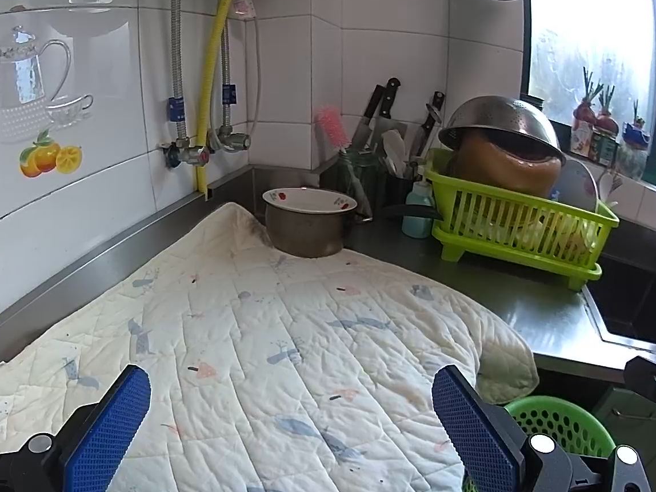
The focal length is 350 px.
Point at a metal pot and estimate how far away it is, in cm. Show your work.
Location: (308, 226)
Opposite edges: (265, 219), (350, 226)
Size in the image = sqrt((350 - 265)^2 + (226 - 219)^2) = 85 px
Actual size ≈ 16.0 cm
Depth = focal length * actual size / size in the image = 350 * 16.0 / 85 = 65.9 cm
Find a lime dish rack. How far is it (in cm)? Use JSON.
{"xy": [517, 229], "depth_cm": 57.5}
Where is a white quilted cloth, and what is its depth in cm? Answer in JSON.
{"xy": [260, 380], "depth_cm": 40.9}
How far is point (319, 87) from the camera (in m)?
0.715
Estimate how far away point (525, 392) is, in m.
0.497
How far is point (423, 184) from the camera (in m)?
0.713
